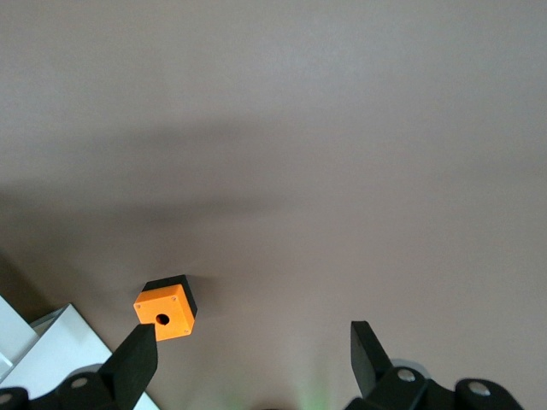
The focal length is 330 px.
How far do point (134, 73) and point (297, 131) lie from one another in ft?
0.801

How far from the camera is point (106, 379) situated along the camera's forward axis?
11.8 centimetres

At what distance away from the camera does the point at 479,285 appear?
1.973 ft

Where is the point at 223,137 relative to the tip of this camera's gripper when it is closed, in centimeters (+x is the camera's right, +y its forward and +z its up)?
(-6.7, 33.2, 16.2)

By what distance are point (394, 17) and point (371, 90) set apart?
98 mm

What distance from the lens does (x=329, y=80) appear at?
473 millimetres

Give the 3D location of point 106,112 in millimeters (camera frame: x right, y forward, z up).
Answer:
(-245, 476, 137)

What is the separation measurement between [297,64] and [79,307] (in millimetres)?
552

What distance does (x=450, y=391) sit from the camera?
0.105 meters

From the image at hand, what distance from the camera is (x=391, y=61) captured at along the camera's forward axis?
0.467m

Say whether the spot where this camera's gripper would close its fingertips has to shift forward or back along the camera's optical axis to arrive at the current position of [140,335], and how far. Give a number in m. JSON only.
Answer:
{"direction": "back", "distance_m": 0.029}

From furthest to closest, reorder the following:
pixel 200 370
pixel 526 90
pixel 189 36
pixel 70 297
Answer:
pixel 200 370, pixel 70 297, pixel 526 90, pixel 189 36

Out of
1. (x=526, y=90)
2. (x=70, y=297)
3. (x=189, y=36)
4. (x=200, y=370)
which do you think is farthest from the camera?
(x=200, y=370)

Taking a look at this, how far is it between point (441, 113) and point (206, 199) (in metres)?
0.383

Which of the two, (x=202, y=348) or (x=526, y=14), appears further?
(x=202, y=348)

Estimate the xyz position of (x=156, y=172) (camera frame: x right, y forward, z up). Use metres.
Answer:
(-0.183, 0.509, 0.053)

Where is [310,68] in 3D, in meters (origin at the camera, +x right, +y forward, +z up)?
(0.050, 0.467, 0.195)

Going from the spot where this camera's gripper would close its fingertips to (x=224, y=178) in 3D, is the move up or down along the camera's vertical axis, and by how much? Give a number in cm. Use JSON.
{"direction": "up", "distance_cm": 10.4}

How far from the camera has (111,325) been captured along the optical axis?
600 millimetres

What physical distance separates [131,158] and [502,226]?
62.2 cm

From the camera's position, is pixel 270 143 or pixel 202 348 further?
pixel 202 348

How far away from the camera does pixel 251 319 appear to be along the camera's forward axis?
1.994 ft

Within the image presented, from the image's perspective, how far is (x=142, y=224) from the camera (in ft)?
1.761

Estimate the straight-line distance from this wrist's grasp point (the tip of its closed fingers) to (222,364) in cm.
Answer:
54.8

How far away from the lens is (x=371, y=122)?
495 millimetres

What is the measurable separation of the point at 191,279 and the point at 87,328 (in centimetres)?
21.0
